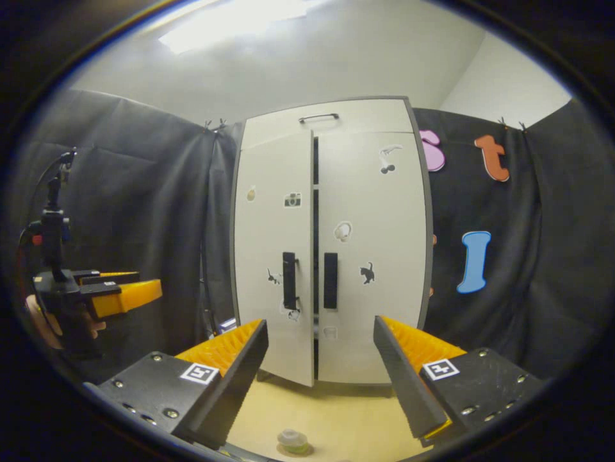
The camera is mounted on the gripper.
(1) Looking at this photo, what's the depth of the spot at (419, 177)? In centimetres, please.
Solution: 41.9 cm
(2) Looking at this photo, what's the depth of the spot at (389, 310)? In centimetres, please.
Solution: 42.9 cm
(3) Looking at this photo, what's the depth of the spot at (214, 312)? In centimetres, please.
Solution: 108.8 cm
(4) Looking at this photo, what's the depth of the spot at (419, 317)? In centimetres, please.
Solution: 40.4 cm
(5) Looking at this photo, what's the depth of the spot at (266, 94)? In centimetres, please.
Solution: 165.2 cm
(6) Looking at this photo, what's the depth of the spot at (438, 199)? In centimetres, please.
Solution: 73.9 cm
